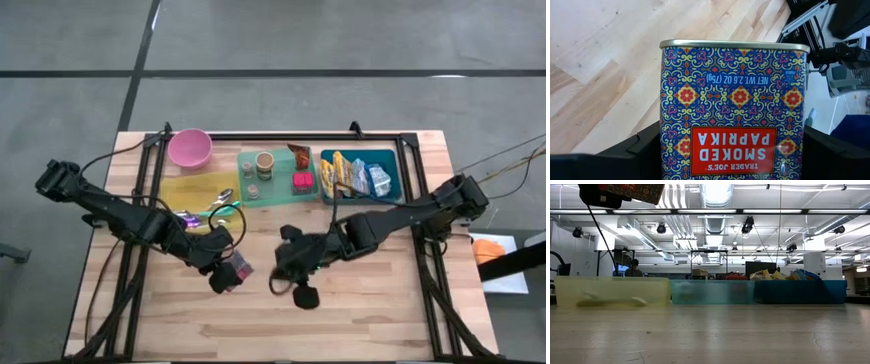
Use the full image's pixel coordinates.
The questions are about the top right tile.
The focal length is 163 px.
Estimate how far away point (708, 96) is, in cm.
6.6
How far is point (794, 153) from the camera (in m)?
0.070
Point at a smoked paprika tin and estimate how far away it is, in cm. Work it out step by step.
Pixel: (732, 108)
Opposite edges: (660, 110), (803, 110)
Span in pixels = 803 - 660 = 143 px
True span ~ 6.0 cm
Depth = focal length * true span / span in pixels = 163 * 6.0 / 143 = 6.8 cm
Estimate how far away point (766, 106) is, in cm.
6.8
